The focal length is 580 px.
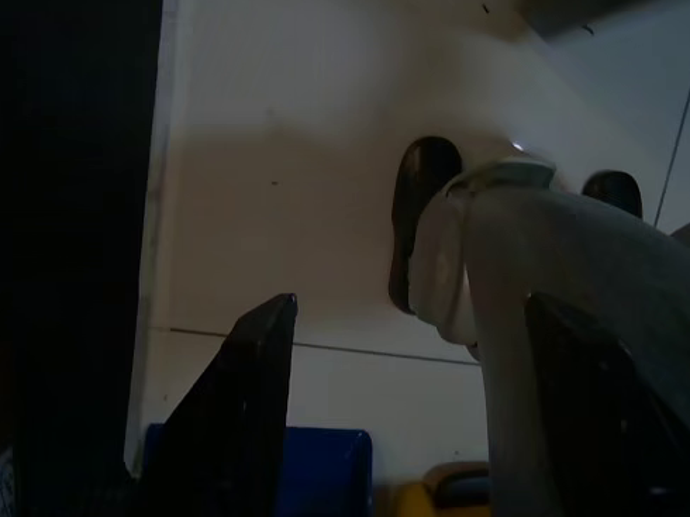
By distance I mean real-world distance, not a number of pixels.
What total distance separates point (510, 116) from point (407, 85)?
0.373ft

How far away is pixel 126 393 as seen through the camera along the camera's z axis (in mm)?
643

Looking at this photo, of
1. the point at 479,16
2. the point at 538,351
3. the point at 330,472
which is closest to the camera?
the point at 538,351

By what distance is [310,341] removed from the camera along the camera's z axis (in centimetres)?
64.3

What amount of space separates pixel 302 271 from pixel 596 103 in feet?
1.19

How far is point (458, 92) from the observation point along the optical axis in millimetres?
585

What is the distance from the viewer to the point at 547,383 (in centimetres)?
9.7

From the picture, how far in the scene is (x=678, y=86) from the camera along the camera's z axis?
0.59 meters

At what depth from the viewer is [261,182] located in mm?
599

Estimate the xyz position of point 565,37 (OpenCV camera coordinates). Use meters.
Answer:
(0.227, -0.228, 0.578)

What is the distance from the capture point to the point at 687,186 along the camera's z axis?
0.61m

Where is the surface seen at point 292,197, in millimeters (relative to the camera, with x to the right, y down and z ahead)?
(-55, -63, 604)

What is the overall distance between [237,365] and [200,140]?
1.761ft

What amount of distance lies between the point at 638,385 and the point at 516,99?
561 millimetres

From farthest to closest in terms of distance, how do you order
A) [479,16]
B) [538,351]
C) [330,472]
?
[330,472], [479,16], [538,351]

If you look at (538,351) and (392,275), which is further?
(392,275)

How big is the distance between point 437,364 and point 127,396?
347 mm

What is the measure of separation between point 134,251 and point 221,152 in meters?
0.14

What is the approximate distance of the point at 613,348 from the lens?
84mm

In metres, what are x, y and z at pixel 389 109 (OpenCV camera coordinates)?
(0.046, -0.153, 0.586)

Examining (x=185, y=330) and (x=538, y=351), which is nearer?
(x=538, y=351)

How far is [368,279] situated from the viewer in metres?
0.63

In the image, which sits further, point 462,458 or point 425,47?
point 462,458
